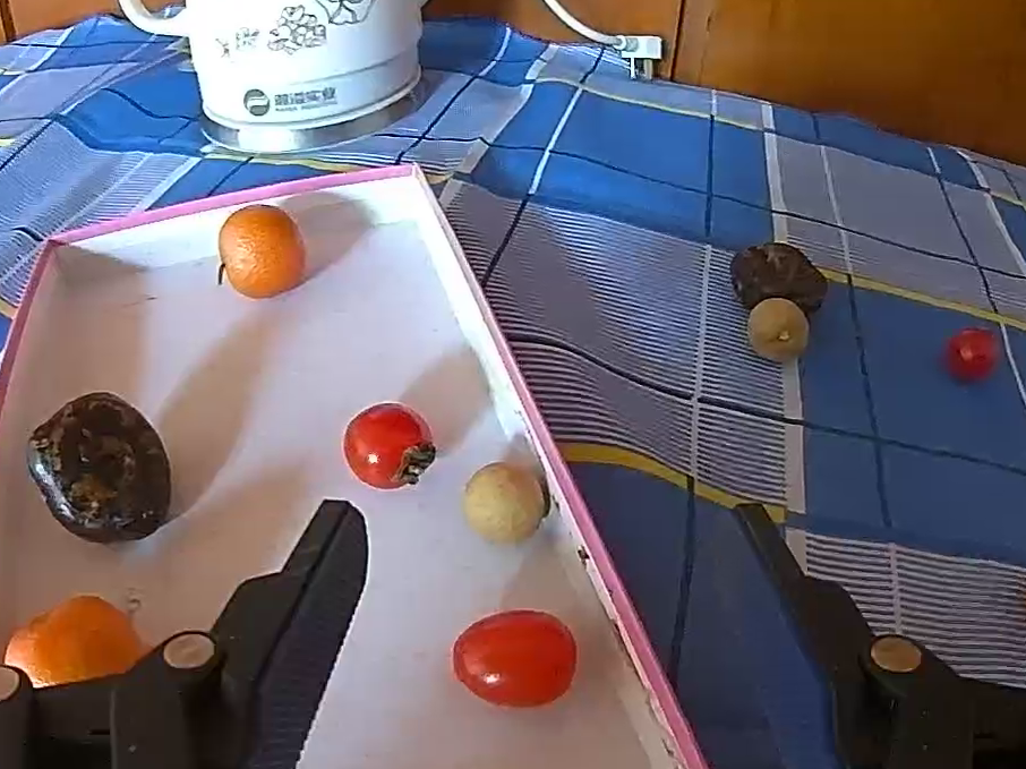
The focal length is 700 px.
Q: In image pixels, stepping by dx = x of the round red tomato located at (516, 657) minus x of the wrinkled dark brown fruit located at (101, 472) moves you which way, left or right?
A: Right
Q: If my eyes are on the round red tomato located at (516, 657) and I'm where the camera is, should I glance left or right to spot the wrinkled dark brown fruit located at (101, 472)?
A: Left
